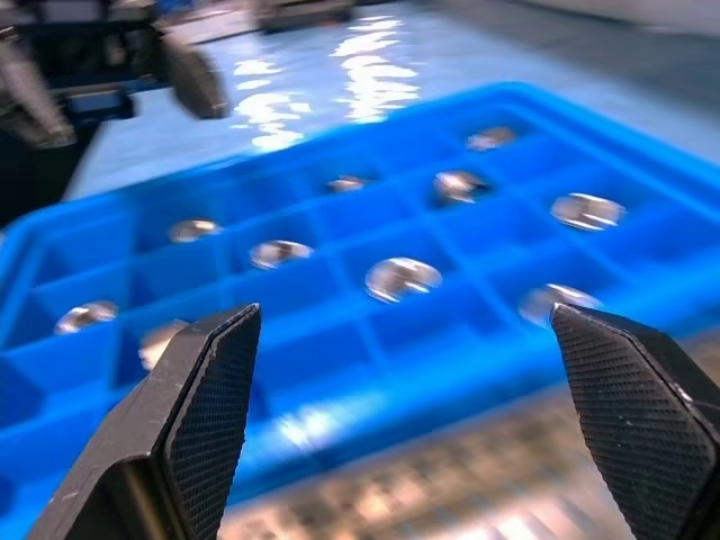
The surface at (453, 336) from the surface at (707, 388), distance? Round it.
roughly 13 cm

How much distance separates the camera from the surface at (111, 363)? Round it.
roughly 19 cm

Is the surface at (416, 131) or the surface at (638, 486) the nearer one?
the surface at (638, 486)

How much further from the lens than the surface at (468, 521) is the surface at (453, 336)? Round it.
roughly 4 cm

